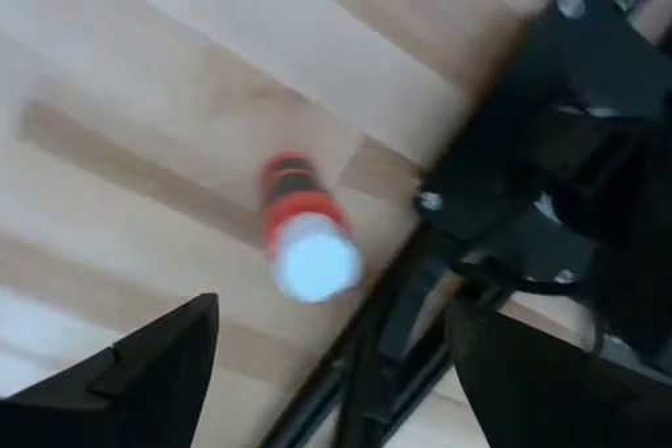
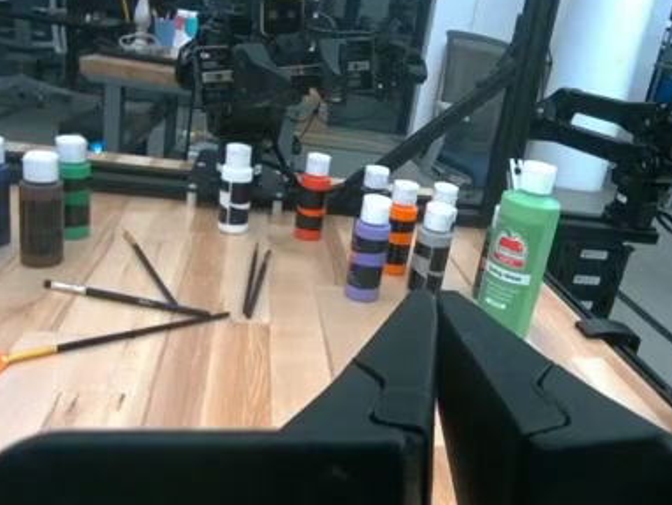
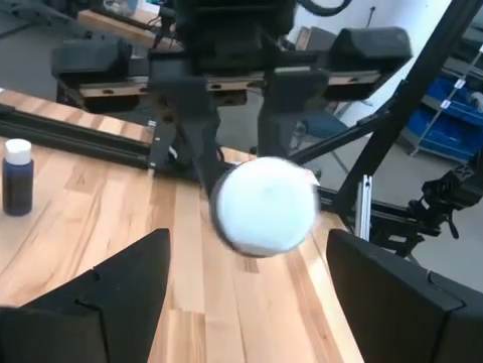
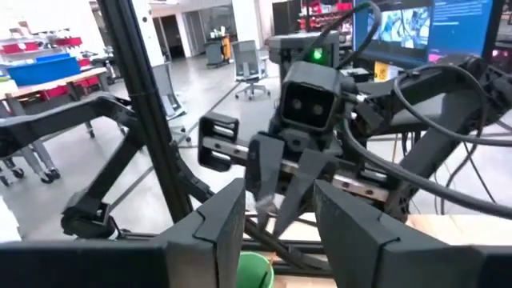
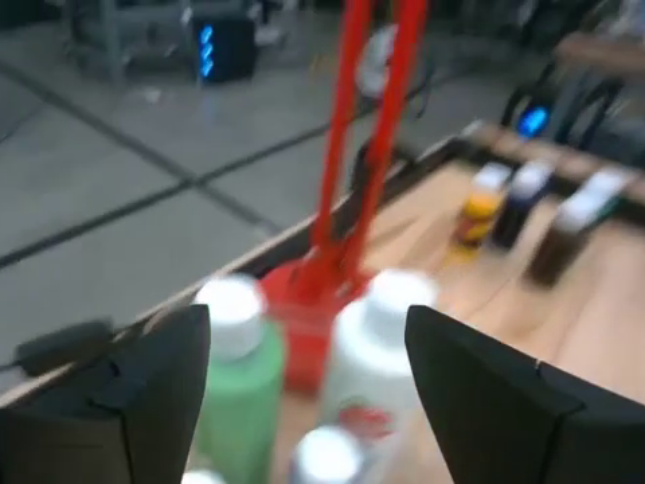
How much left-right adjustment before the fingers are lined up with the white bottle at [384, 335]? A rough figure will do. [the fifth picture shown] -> Right: 4 centimetres
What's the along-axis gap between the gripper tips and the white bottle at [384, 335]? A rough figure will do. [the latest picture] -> 7 centimetres
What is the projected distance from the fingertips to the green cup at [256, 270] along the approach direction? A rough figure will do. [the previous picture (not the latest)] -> 22 centimetres
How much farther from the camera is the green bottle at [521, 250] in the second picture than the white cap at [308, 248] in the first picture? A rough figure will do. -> 32 centimetres
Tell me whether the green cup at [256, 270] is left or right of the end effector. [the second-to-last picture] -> Left
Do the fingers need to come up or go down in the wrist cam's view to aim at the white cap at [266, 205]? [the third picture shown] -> Up
